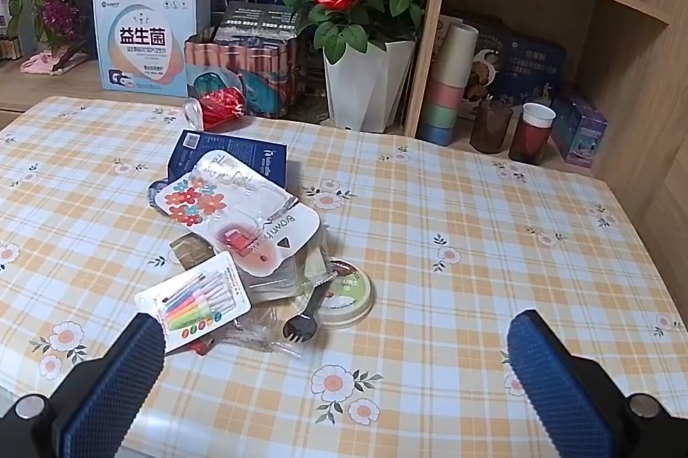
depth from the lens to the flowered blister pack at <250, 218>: 17 inches
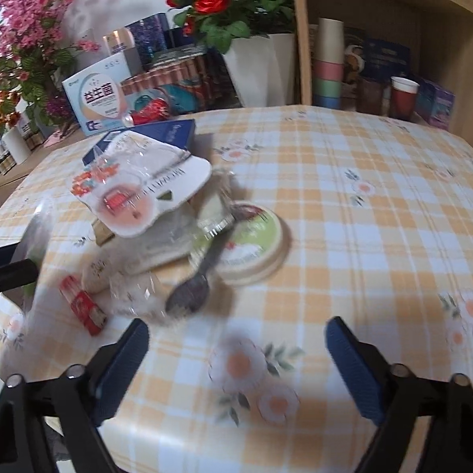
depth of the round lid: 8 inches
